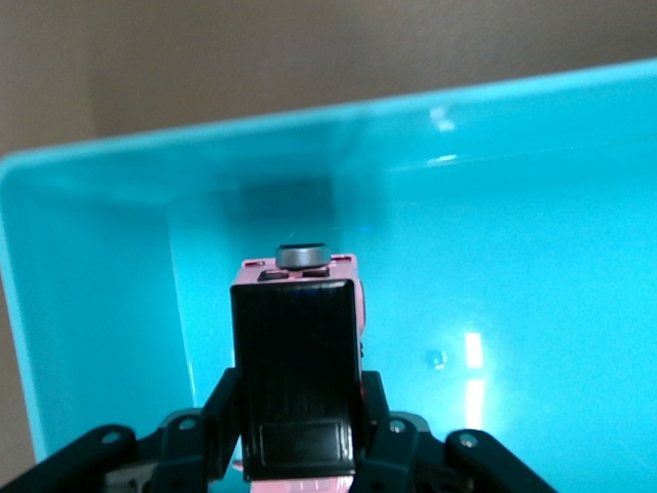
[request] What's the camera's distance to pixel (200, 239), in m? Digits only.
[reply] 0.240
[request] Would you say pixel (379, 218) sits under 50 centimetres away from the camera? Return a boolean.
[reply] True
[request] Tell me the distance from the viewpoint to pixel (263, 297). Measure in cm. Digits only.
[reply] 13.9
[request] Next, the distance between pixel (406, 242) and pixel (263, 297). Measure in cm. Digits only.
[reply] 11.2
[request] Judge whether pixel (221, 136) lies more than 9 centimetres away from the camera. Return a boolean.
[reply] True
